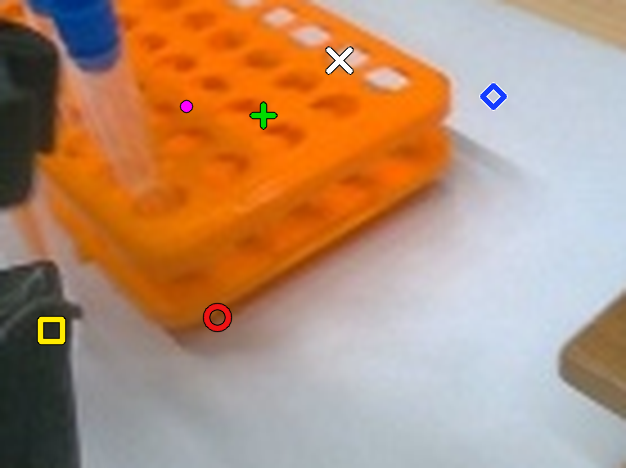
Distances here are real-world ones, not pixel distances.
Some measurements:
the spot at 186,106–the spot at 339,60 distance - 0.06 metres
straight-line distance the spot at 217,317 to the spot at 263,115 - 0.07 metres
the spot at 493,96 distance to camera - 0.41 metres
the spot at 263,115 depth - 0.34 metres
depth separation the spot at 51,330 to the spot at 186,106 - 0.26 metres
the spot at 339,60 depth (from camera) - 0.37 metres
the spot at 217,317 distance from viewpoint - 0.33 metres
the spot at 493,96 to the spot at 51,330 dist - 0.34 metres
